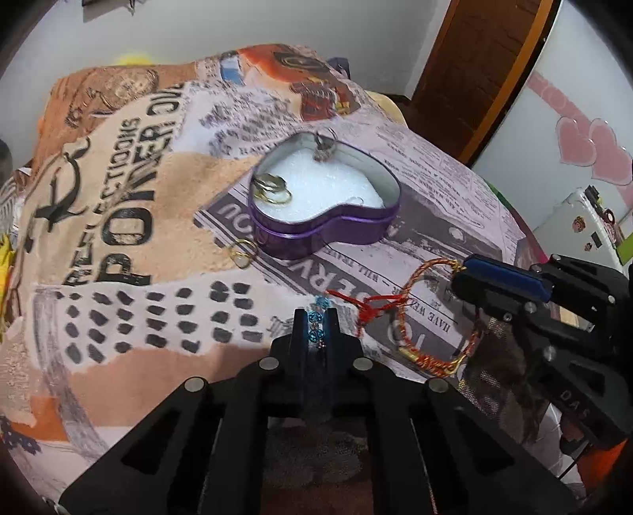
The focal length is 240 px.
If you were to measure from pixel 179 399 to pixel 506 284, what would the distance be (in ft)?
0.482

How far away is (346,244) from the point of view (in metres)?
0.161

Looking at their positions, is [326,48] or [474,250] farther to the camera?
[326,48]

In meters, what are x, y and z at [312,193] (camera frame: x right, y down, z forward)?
(-0.003, -0.042, 0.160)

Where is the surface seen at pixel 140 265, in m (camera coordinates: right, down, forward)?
(-0.113, 0.007, 0.127)

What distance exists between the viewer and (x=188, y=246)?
0.144 metres

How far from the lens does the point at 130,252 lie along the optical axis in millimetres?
127

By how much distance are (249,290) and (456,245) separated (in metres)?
0.154

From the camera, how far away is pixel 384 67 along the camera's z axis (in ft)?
4.625

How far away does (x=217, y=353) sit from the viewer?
0.108 meters

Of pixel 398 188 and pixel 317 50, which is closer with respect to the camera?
pixel 398 188

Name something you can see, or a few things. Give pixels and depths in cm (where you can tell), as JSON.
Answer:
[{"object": "blue-beaded earring", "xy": [315, 319], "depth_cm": 11.7}, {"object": "gold ring", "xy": [243, 252]}, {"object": "red-and-gold thread bracelet", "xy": [415, 317]}, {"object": "wooden door", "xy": [487, 60]}, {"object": "purple heart-shaped tin", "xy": [328, 234], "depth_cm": 14.7}]

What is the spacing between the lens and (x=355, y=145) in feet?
0.732

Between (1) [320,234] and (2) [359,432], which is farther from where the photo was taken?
(1) [320,234]

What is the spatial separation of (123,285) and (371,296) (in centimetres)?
15.0

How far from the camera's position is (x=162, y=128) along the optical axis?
189mm

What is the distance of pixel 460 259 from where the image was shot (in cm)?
15.8

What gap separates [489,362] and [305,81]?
0.544m
